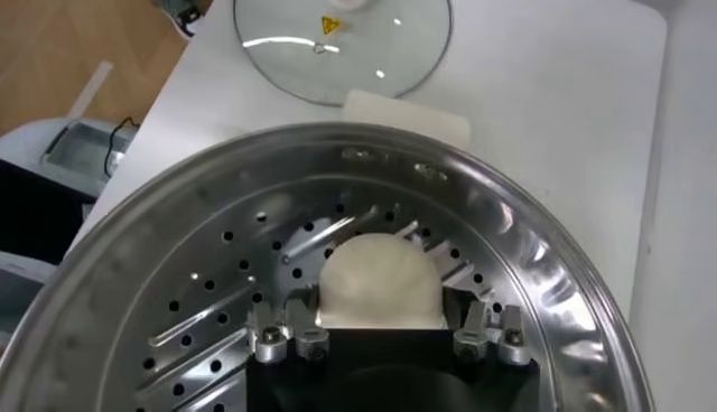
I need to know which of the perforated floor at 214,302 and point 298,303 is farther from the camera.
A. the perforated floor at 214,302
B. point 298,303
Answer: A.
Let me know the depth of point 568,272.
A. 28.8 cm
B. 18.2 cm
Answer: B.
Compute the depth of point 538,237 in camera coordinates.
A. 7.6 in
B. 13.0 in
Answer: A.
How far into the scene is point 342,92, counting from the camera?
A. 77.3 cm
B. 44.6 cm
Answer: B.
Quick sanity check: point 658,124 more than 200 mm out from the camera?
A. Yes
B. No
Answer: A.
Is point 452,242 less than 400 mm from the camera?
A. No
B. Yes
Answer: B.
